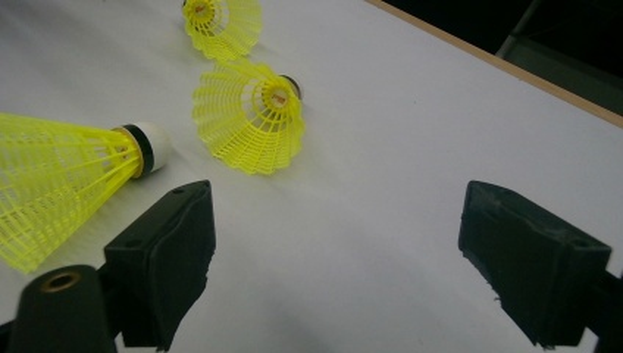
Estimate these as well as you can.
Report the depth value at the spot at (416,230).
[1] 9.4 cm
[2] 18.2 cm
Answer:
[2]
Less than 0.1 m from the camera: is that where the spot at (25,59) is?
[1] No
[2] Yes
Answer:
[1]
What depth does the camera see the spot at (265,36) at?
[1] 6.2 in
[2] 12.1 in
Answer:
[2]
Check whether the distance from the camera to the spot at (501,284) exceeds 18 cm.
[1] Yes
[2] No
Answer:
[2]
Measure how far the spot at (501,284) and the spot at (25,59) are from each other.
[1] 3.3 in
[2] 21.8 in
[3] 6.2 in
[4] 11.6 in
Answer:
[4]
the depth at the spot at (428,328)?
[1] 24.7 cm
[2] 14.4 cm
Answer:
[2]
